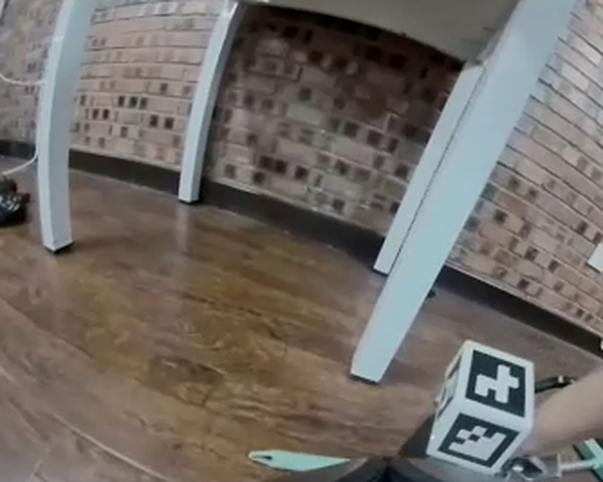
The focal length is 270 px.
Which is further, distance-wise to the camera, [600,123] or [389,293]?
[600,123]

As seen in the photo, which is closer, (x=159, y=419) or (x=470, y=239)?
(x=159, y=419)

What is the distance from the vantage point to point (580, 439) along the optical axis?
0.302 ft

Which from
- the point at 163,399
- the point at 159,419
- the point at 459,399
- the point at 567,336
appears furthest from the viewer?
the point at 567,336

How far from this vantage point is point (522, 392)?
0.431 feet

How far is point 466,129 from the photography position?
26.9 centimetres

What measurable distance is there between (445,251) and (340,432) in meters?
0.275

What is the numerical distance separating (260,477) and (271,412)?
9.0cm

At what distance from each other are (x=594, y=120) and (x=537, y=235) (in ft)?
1.505

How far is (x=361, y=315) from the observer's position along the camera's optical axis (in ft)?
1.913

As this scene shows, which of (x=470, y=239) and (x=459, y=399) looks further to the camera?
(x=470, y=239)

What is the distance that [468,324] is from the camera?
0.668 metres

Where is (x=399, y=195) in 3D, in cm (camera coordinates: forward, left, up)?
(85.8, -30.5, 15.6)

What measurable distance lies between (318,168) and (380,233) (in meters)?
0.291

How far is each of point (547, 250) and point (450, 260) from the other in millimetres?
371

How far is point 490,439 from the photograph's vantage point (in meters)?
0.125

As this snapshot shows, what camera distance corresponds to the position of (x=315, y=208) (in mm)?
953

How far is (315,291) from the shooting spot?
637 millimetres

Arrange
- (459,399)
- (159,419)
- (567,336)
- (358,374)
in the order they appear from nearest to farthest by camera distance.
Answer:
(459,399)
(159,419)
(358,374)
(567,336)

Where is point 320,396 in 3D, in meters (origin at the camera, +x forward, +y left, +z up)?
(0.352, -0.018, -0.220)

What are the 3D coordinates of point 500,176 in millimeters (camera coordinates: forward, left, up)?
(736, -604, 247)

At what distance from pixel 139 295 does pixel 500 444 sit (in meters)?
0.581

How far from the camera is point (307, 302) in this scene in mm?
587
